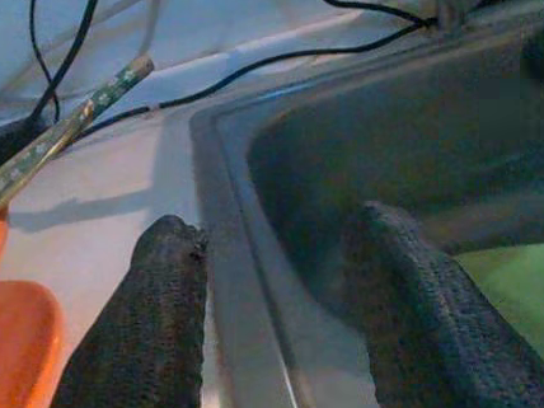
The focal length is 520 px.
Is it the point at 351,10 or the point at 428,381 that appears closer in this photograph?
the point at 428,381

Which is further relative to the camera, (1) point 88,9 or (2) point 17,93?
(2) point 17,93

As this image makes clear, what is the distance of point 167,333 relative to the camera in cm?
6.6

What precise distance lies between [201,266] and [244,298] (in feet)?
0.39

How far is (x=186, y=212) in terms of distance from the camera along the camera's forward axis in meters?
0.29

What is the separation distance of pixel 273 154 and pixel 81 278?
183mm

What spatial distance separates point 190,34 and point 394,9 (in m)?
0.20

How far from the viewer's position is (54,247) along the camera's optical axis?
0.29 meters

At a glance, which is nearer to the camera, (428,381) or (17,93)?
(428,381)

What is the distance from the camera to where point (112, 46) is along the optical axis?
1.544ft

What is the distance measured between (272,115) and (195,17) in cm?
14.5

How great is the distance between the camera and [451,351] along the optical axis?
63 millimetres

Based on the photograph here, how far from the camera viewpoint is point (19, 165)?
0.17 m

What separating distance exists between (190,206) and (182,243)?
8.38 inches

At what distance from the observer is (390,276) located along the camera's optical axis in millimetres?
80

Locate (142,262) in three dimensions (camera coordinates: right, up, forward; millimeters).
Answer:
(-21, -9, 80)

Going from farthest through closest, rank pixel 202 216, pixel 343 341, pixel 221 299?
1. pixel 202 216
2. pixel 221 299
3. pixel 343 341

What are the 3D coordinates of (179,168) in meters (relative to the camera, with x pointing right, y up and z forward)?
(-0.066, 0.025, 0.360)

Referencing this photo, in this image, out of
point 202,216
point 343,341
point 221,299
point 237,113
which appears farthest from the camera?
point 237,113

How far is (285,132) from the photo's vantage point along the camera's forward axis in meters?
0.41

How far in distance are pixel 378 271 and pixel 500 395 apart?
3.0cm

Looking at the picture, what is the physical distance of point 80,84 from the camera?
1.574ft

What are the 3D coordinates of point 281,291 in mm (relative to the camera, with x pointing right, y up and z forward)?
(3, -35, 204)
